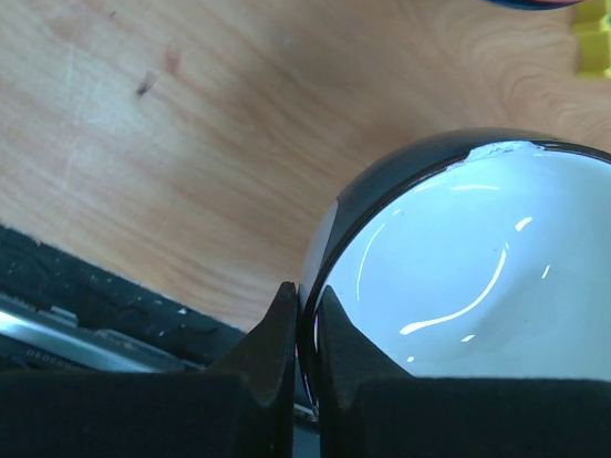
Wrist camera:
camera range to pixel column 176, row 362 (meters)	0.227
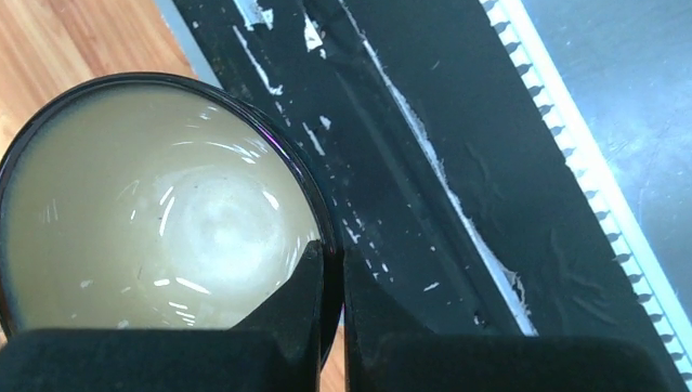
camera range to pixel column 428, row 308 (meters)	0.257
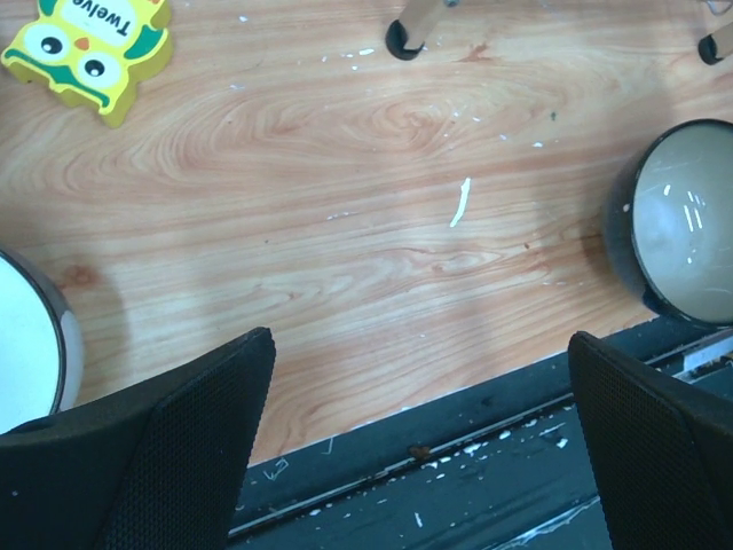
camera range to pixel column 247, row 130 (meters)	0.277
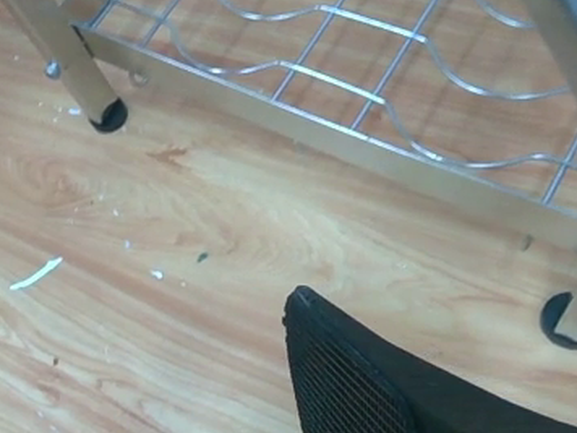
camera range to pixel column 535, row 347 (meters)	0.322
